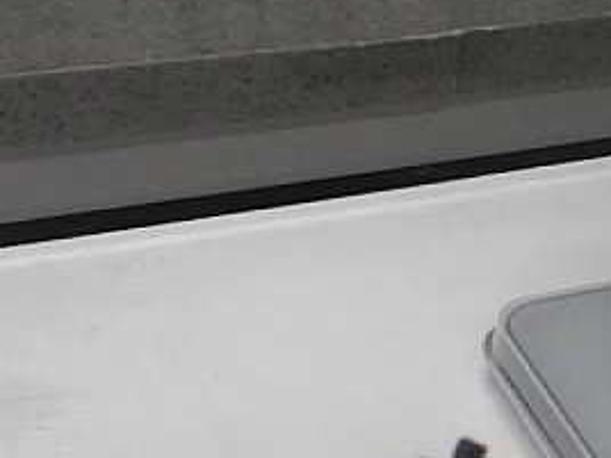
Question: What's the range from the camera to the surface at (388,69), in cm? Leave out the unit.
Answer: 60.5

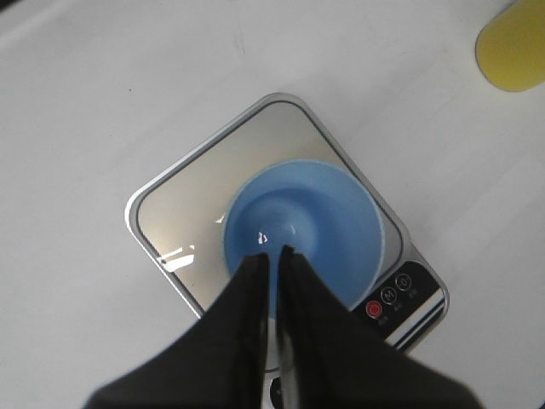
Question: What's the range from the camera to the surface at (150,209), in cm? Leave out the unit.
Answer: 26.5

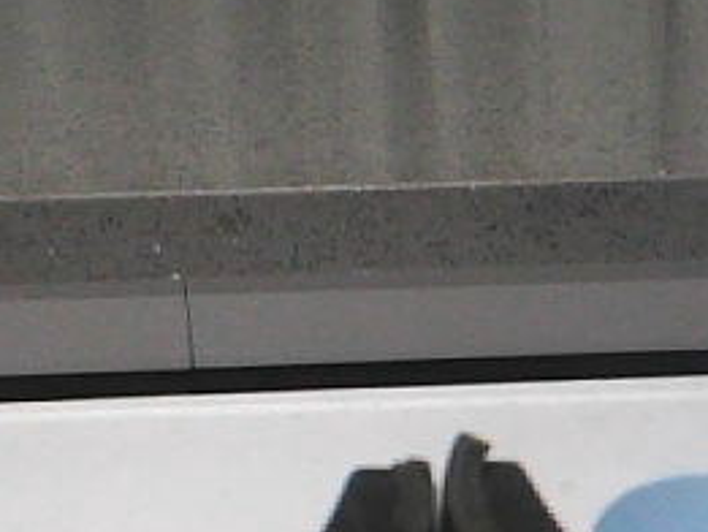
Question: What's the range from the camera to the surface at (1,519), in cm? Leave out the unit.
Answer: 51.9

